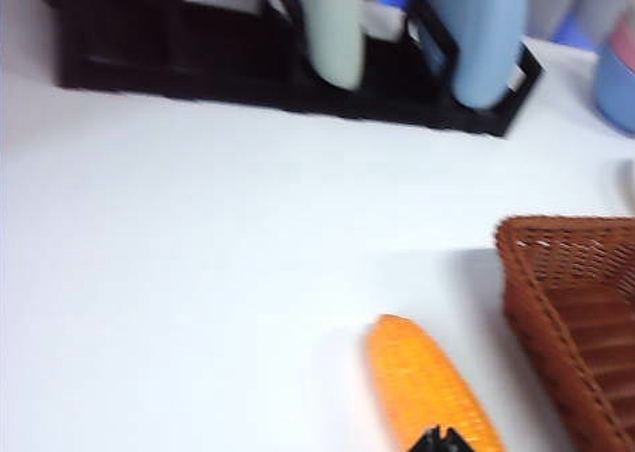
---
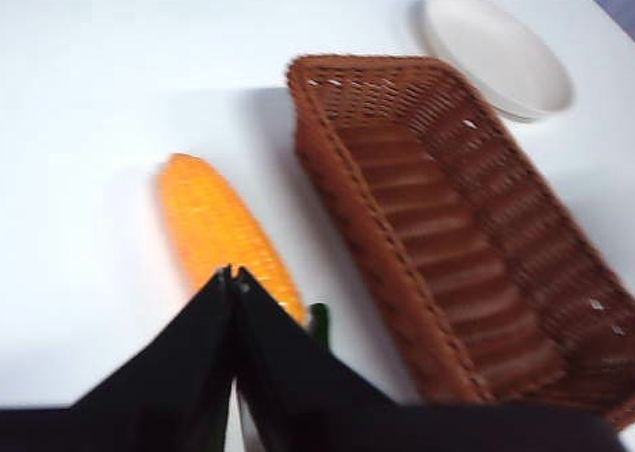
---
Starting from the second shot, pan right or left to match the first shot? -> left
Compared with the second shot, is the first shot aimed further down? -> no
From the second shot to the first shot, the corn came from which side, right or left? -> left
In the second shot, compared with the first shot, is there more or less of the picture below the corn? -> more
